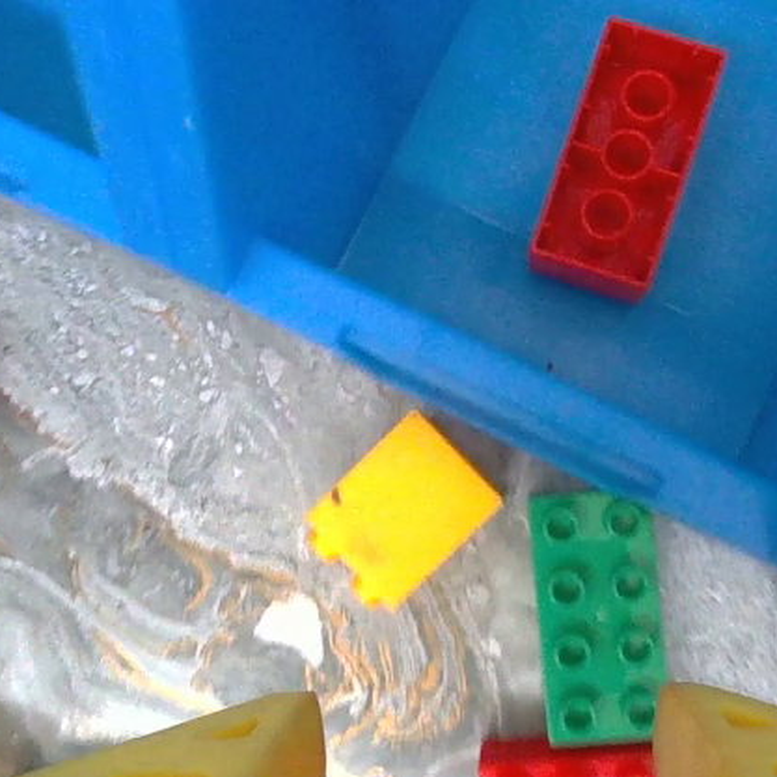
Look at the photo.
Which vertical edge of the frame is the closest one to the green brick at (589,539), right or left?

Right.

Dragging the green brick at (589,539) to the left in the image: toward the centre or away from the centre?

Toward the centre.

